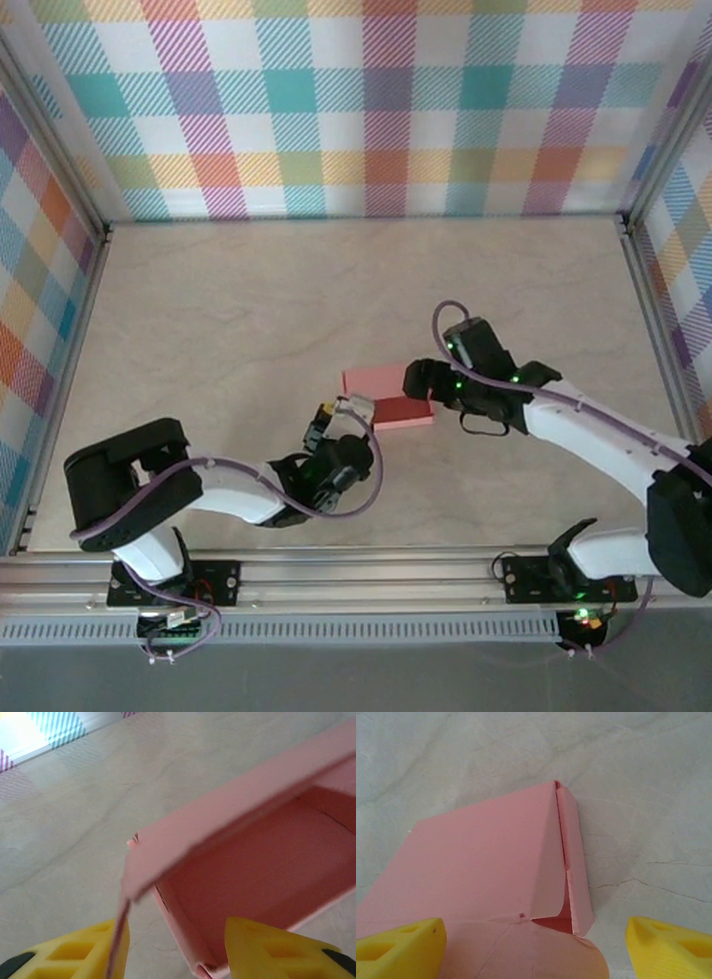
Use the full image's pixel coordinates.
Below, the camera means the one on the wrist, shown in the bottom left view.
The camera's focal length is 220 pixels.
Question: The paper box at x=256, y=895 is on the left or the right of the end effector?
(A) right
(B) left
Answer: A

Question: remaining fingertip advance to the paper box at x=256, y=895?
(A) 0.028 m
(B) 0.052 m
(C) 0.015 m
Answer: B

